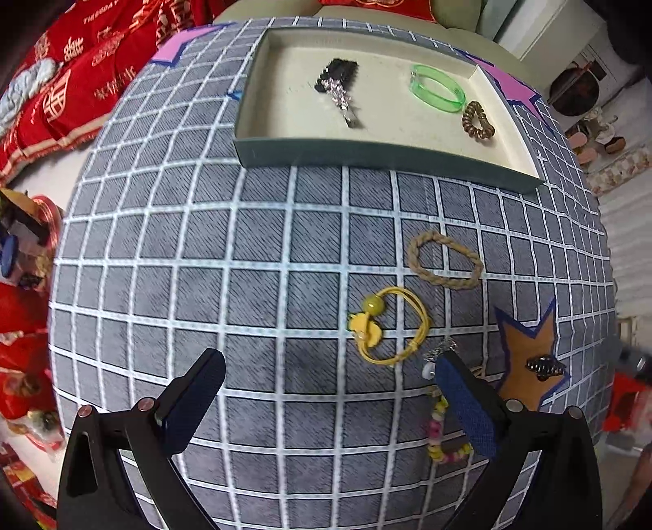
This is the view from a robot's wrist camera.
Question: Pixel 373,124 farther than pixel 291,327 by in centimeters? Return JSON.
Answer: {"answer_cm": 3.4}

Question: How far is pixel 275,338 from where the picture was taken in centimeters? Return JSON.
Answer: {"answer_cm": 15.6}

Question: How far is pixel 446,368 from where the picture was taken in centimeters? Return JSON.
Answer: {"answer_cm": 9.0}

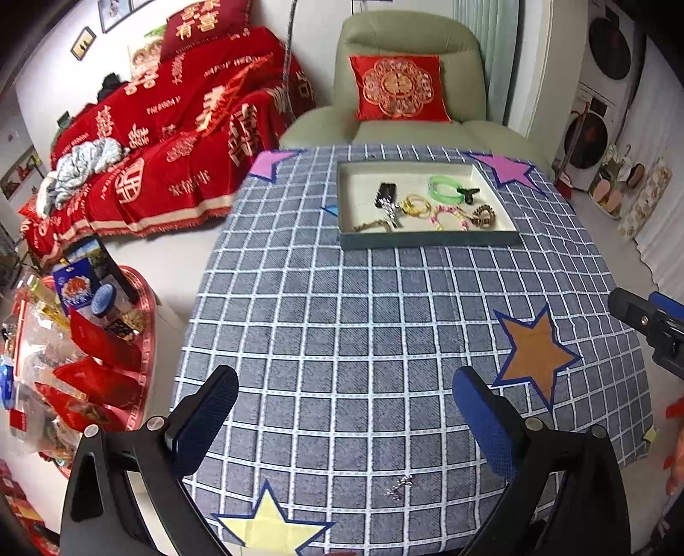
Question: Pixel 359,253 farther than pixel 445,460 by in centimeters? Return JSON.
Answer: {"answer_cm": 15.8}

Question: How far is pixel 460,452 from where the picture was taken in centimeters? Return JSON.
Answer: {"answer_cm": 22.6}

Question: How far is pixel 282,228 from where the picture was taken in centimeters? Return JSON.
Answer: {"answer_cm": 42.3}

